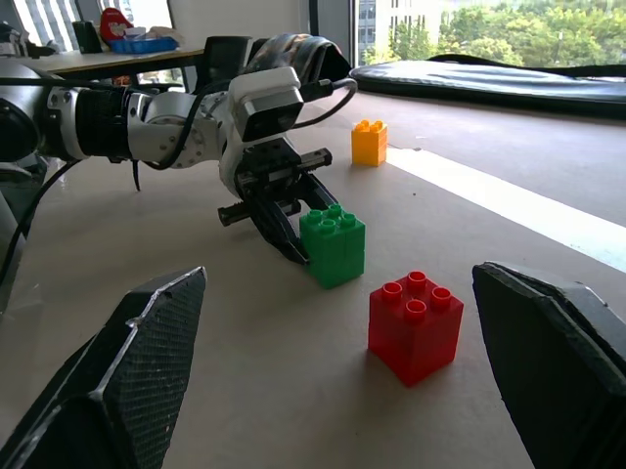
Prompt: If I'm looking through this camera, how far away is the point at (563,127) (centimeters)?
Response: 48.8

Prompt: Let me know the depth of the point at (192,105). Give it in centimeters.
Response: 33.4

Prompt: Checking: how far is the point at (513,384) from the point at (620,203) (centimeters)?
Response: 31.7

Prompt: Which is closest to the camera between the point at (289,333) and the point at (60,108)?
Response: point at (289,333)

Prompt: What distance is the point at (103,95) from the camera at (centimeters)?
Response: 33.2

